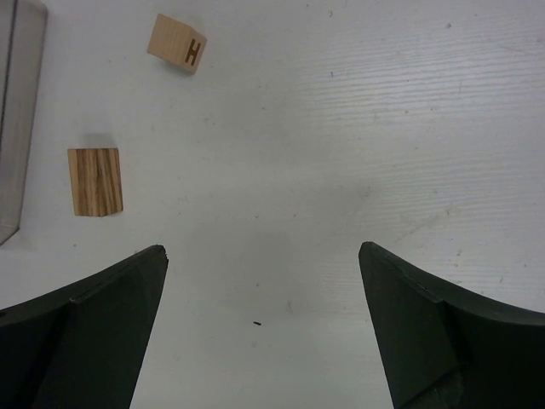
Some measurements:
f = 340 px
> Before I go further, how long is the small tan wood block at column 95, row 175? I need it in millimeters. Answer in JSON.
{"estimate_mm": 57}
